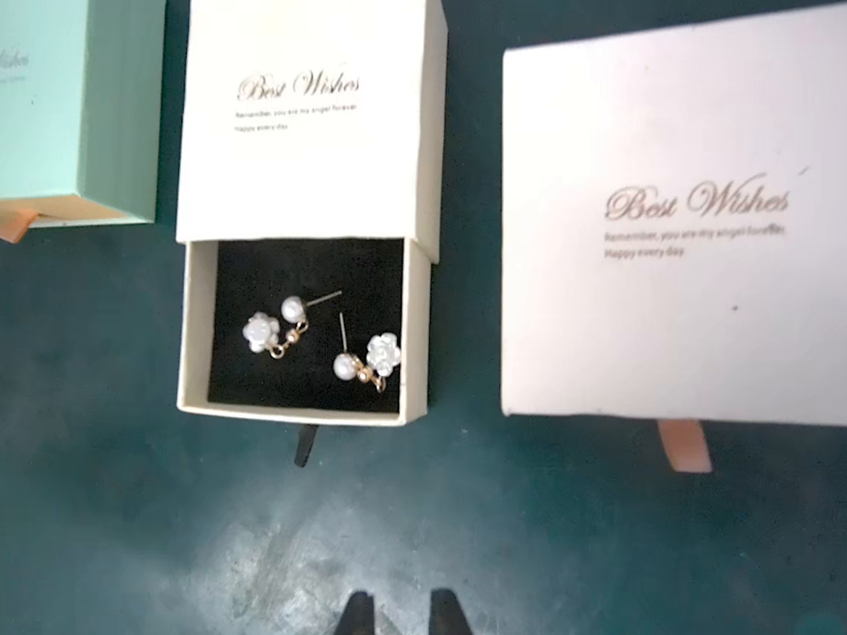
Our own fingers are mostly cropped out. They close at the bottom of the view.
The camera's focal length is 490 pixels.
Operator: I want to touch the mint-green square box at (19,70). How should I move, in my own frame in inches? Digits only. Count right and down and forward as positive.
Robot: [-5.5, -3.7, 5.6]
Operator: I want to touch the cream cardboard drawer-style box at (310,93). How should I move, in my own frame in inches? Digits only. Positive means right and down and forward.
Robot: [-1.1, -3.4, 4.2]
